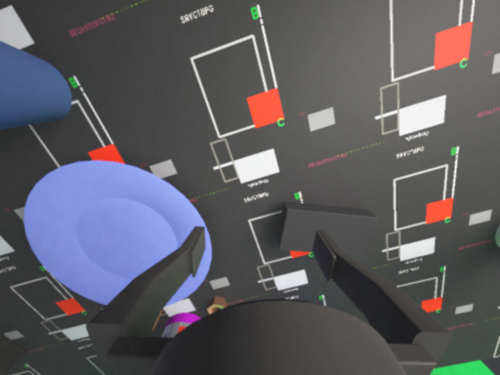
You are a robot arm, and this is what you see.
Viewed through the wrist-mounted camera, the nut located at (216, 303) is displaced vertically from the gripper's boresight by 0.176 metres down.
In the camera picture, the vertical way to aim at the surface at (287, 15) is up.
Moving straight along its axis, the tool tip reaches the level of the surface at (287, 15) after 0.091 metres.
